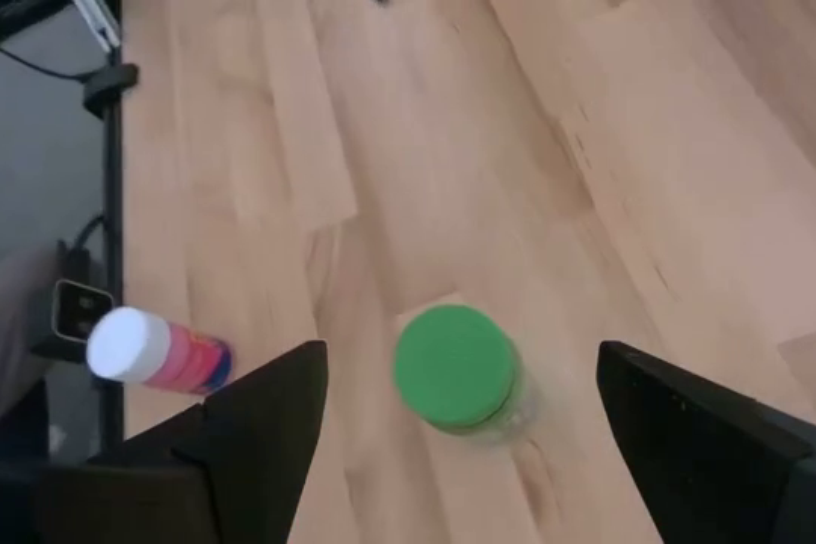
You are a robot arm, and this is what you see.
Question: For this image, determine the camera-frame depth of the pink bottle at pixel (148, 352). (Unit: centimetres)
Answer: 25.3 centimetres.

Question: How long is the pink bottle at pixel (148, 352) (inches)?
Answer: 3.1 inches.

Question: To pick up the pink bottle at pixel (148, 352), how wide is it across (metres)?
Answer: 0.036 metres.

